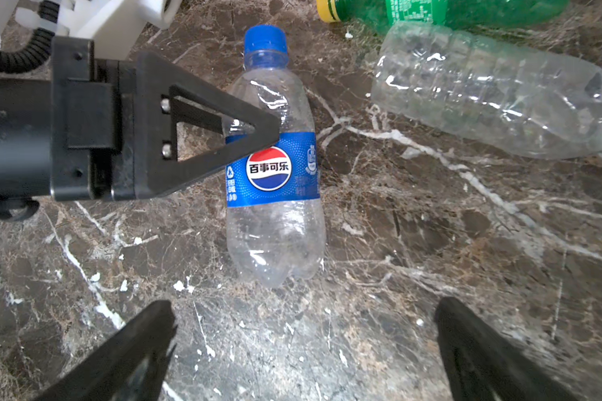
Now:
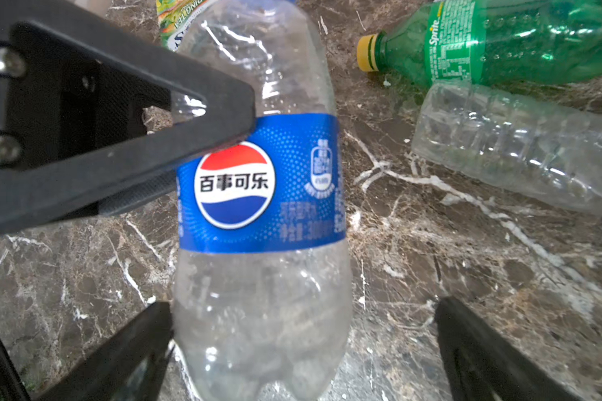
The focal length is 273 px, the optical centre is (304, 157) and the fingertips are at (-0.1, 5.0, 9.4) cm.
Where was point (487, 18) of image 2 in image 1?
out of view
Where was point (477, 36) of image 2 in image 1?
out of view
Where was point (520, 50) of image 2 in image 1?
out of view
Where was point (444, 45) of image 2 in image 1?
out of view
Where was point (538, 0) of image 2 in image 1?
out of view
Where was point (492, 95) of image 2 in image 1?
[453, 34]
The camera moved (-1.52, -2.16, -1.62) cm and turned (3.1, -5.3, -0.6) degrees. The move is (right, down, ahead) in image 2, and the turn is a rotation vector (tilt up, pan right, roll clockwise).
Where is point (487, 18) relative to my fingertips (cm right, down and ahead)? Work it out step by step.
Same point in image 1: out of view, so can't triangulate
Depth by eye ~ 17.3 cm
Right of the camera ~ 11.6 cm
Down from the camera ~ -8.3 cm
From the fingertips = (right, down, depth) - fingertips = (11.6, -8.3, 17.3) - (-0.1, 5.0, 9.4) = (11.7, -13.3, 7.9) cm
Is that point where the fingertips would close? no
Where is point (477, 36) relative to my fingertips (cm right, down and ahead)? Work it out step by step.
Same point in image 1: out of view, so can't triangulate
Depth by eye ~ 17.5 cm
Right of the camera ~ 11.1 cm
Down from the camera ~ -7.3 cm
From the fingertips = (right, down, depth) - fingertips = (11.1, -7.3, 17.5) - (-0.1, 5.0, 9.4) = (11.2, -12.3, 8.1) cm
Is that point where the fingertips would close? no
